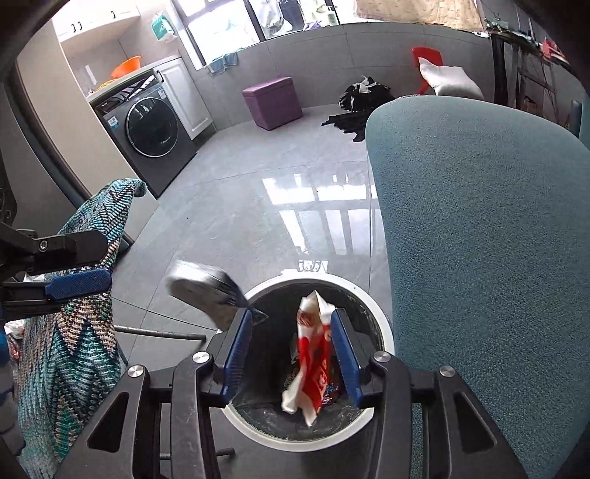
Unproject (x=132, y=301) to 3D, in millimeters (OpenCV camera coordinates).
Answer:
(-706, 201, 823)

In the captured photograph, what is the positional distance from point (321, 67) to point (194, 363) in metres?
1.915

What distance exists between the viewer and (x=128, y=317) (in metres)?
0.775

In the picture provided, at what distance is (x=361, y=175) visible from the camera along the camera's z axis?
2.852ft

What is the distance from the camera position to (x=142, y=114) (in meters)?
1.074

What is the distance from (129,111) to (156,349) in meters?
1.431

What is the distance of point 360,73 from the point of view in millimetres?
1225

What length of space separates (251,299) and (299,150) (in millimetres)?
1034

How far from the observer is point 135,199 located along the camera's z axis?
3.662 ft

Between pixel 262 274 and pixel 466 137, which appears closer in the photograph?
pixel 466 137

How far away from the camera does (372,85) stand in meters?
1.155

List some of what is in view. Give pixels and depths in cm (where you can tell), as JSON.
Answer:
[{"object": "white-rimmed trash bin", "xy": [276, 368], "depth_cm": 39.5}, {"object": "zigzag knitted blanket", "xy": [74, 332]}, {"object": "floor", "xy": [258, 228], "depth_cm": 85.0}, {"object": "red-and-white wrapper", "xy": [313, 354]}, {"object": "purple stool", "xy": [273, 101], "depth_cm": 129.9}, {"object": "blurred grey packet", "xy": [210, 291]}]

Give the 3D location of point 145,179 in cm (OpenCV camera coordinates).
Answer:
(-96.4, -51.6, 122.2)

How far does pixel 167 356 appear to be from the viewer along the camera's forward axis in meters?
0.627

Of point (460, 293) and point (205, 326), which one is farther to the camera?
point (205, 326)

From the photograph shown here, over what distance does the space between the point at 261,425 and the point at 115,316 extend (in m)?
0.976

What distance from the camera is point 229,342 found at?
86mm

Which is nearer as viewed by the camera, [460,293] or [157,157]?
[460,293]
